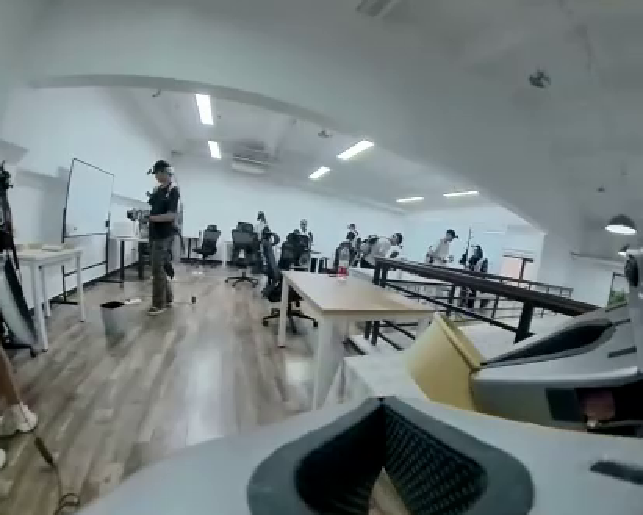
Q: How far is the tub at (441, 363) from where the picture was taken?
A: Approximately 0.14 m.
Q: The spot at pixel (247, 166) is how far from the camera?
A: Approximately 6.66 m.
Q: Next: depth of the spot at pixel (395, 193) minus depth of the spot at pixel (211, 146).
A: Approximately 0.80 m.
Q: depth check: the spot at pixel (308, 343) vs the spot at pixel (205, 162), which is farther
A: The spot at pixel (205, 162).
